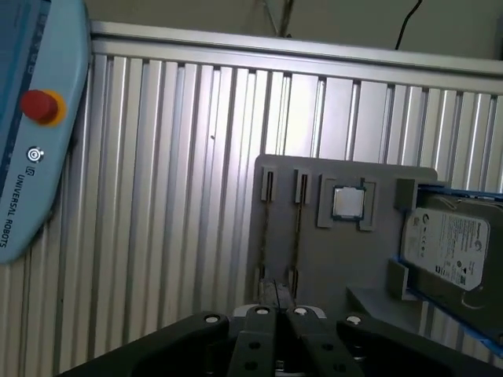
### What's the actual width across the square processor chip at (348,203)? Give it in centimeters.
3.3

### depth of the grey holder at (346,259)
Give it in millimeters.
351

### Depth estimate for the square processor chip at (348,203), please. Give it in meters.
0.336

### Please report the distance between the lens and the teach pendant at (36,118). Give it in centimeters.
29.6

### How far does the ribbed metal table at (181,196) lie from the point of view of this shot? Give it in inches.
13.9

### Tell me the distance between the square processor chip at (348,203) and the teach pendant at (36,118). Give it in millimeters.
325

